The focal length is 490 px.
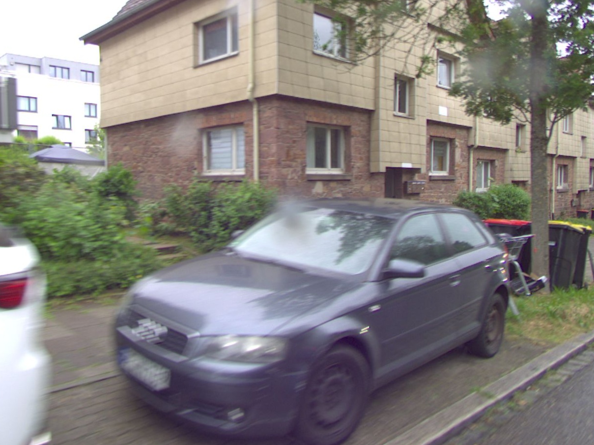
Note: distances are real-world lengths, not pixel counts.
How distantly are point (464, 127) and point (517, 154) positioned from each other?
14.8 ft

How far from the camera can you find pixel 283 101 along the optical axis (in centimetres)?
1065

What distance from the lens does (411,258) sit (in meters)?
4.38

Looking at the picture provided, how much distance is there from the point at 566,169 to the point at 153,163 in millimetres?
22422

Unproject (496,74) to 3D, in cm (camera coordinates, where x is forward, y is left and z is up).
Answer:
(739, -281, 205)

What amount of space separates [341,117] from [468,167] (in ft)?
24.3

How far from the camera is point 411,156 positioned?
1437 centimetres

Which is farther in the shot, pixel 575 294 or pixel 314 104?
pixel 314 104

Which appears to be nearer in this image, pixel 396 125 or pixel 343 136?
pixel 343 136

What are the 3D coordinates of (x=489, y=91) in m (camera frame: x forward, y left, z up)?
(8.65, -3.18, 2.12)

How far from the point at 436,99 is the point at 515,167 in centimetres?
674

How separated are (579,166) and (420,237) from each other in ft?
89.1

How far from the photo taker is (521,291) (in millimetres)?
7689

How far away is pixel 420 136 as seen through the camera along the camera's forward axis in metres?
14.7

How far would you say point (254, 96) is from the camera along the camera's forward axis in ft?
35.0

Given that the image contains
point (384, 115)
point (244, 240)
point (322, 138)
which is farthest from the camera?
point (322, 138)

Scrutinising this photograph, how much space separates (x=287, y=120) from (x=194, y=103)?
288 centimetres

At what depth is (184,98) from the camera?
1245 centimetres

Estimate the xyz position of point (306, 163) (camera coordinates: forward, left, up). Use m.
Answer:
(12.11, -0.21, 1.41)

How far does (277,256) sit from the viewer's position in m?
4.86

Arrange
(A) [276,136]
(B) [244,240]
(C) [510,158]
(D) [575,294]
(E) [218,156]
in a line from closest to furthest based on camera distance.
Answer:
(B) [244,240]
(D) [575,294]
(A) [276,136]
(E) [218,156]
(C) [510,158]

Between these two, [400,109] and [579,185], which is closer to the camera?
[400,109]

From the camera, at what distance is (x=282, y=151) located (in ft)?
35.2
